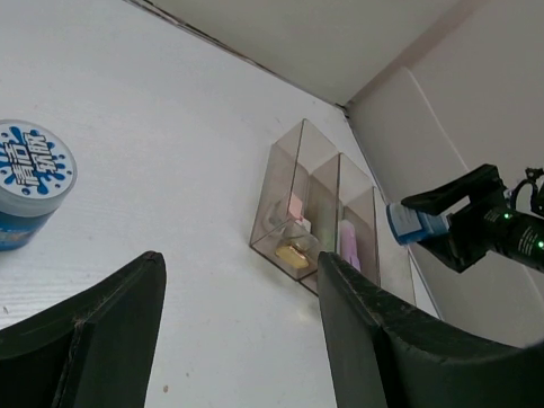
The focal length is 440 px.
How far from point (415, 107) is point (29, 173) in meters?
0.818

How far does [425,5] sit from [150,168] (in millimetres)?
656

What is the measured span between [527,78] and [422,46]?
0.219 m

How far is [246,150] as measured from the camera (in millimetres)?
599

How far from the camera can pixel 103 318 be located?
0.292 ft

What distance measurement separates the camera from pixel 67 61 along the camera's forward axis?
0.442 metres

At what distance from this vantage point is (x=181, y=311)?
38.4 centimetres

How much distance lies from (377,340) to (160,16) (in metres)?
0.651

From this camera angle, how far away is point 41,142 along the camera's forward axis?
0.938 ft

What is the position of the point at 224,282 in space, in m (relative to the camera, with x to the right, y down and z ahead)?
(-0.048, 0.079, 0.440)

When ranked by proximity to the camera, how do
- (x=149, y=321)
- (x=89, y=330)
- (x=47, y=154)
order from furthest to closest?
1. (x=47, y=154)
2. (x=149, y=321)
3. (x=89, y=330)

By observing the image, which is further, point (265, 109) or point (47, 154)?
point (265, 109)

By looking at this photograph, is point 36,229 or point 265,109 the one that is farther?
point 265,109

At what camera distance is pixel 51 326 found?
0.270 feet

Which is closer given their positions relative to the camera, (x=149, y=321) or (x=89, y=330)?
(x=89, y=330)

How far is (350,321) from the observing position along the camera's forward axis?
0.316 feet

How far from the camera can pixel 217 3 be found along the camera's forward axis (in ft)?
2.228

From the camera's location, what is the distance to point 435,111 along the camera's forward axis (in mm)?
897

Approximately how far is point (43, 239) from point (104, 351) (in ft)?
0.896

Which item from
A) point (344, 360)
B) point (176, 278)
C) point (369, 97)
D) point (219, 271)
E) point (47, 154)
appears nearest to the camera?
point (344, 360)

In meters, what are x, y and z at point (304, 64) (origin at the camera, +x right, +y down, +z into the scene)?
(0.063, -0.268, 0.858)

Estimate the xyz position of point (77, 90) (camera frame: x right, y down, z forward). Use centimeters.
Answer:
(-19.3, -11.2, 43.1)

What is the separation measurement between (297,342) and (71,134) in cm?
30.9
